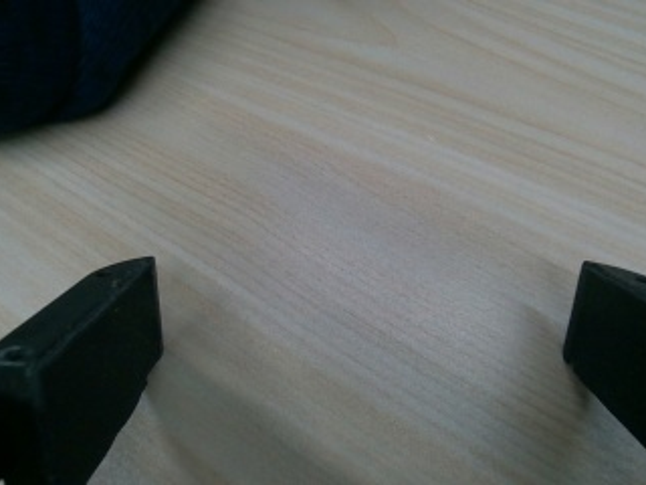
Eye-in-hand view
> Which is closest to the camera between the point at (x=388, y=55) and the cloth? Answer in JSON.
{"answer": "cloth"}
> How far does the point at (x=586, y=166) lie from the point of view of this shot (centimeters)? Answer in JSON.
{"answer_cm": 12.3}
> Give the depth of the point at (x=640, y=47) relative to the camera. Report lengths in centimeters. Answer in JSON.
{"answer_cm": 14.5}
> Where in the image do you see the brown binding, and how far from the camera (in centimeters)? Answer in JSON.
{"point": null, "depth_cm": null}
